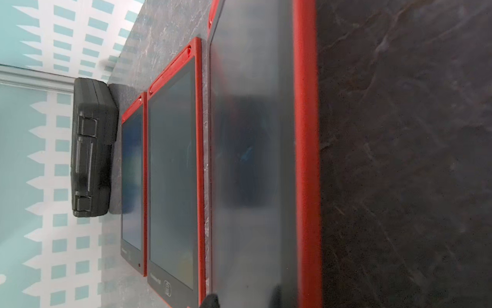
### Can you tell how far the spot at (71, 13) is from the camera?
0.48m or so.

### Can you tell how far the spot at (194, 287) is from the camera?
0.21m or so.

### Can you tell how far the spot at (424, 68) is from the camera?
0.08m or so.

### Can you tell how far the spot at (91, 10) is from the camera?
0.47m or so.

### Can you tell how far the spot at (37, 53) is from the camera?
0.61m or so.

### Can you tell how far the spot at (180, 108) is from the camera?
0.25m or so.

